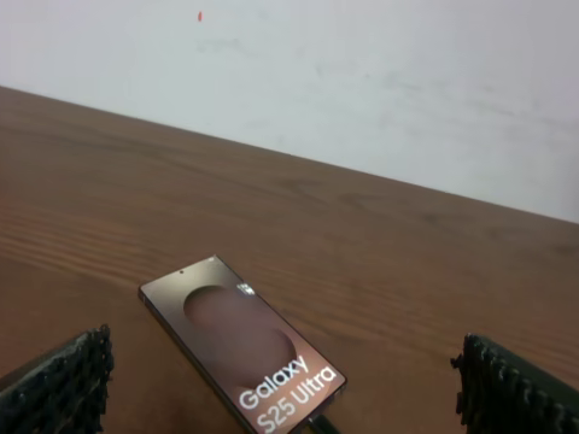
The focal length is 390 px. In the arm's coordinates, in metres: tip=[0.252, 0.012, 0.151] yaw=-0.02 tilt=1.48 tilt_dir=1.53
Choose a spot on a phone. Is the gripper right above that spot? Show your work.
Phone: at (275, 381)
Going straight down, the gripper lands: below the picture
Gap right in the picture ≈ 0.021 m
Gap up in the picture ≈ 0.106 m
Picture right, in the arm's axes = (cos(yaw), sin(yaw)) = (cos(-0.02), sin(-0.02)) = (1.000, -0.020)
Picture up, in the arm's axes = (-sin(yaw), cos(yaw)) = (0.020, 1.000)
Move = gap right · picture right + gap up · picture up = 0.021 · (1.000, -0.020) + 0.106 · (0.020, 1.000) = (0.023, 0.106) m
Goal = tip + move = (0.252, 0.012) + (0.023, 0.106) = (0.275, 0.118) m
Length of the move = √(0.023² + 0.106²) = 0.108 m
Lined up (within 0.02 m)? 0.108 ≥ 0.02, so no
